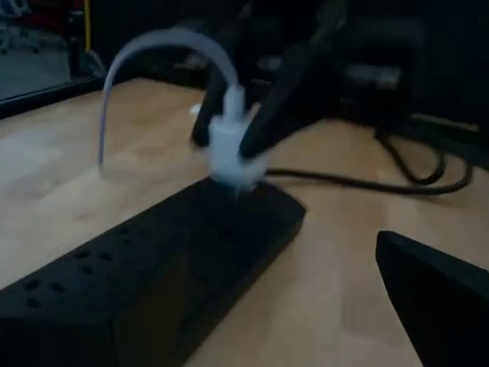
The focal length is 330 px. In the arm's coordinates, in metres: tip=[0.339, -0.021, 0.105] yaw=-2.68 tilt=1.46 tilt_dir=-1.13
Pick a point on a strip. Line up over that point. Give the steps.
Strip: at (148, 266)
Spot straight below the gripper: below the picture
Error right in the picture ≈ -0.037 m
Error up in the picture ≈ -0.029 m (measured in the arm's xy plane; from this camera angle, the point appears above the landing spot)
Picture right, in the arm's axes = (cos(yaw), sin(yaw)) = (cos(-2.68), sin(-2.68)) = (-0.895, -0.445)
Picture up, in the arm's axes = (-sin(yaw), cos(yaw)) = (0.445, -0.895)
Move = error right · picture right + error up · picture up = -0.037 · (-0.895, -0.445) + (-0.029) · (0.445, -0.895) = (0.020, 0.042) m
Target = tip + move = (0.339, -0.021) + (0.020, 0.042) = (0.359, 0.021) m
Length of the move = √(0.020² + 0.042²) = 0.047 m
Already lined up (within 0.02 m)? 0.047 ≥ 0.02, so no
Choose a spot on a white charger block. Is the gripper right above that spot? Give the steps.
White charger block: at (227, 162)
Spot straight below the gripper: below the picture
Error right in the picture ≈ -0.024 m
Error up in the picture ≈ 0.096 m
Picture right, in the arm's axes = (cos(yaw), sin(yaw)) = (cos(-2.68), sin(-2.68)) = (-0.895, -0.445)
Picture up, in the arm's axes = (-sin(yaw), cos(yaw)) = (0.445, -0.895)
Move = error right · picture right + error up · picture up = -0.024 · (-0.895, -0.445) + 0.096 · (0.445, -0.895) = (0.064, -0.075) m
Target = tip + move = (0.339, -0.021) + (0.064, -0.075) = (0.403, -0.096) m
Length of the move = √(0.064² + (-0.075)²) = 0.099 m
Lined up (within 0.02 m)? 0.099 ≥ 0.02, so no
